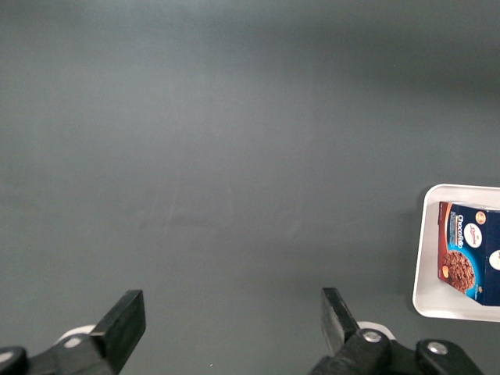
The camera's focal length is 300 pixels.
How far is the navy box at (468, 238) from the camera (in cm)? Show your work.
Real size ≈ 15.4 cm
Opposite edges: (468, 203), (468, 296)
Size in pixels = 296 - 203 = 93 px
Distance from the camera = focal length × real size / size in pixels = 300 × 15.4 / 93 = 49.7 cm
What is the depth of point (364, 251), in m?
0.597
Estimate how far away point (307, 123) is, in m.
0.577
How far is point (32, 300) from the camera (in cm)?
61.5
